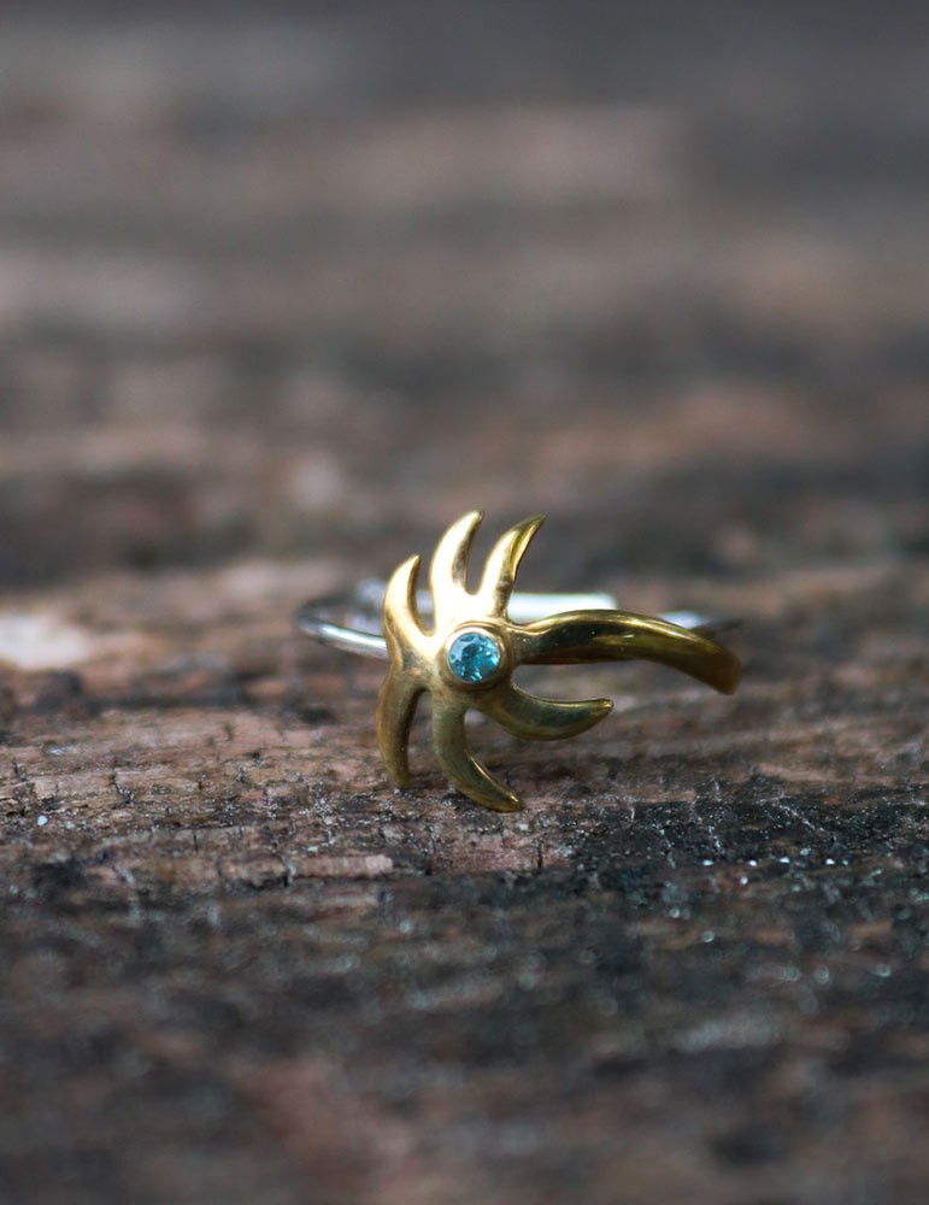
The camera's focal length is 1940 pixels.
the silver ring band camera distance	10 cm
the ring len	2 cm
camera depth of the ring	8 cm
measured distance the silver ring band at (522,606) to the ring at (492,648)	2 cm
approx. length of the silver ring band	2 cm
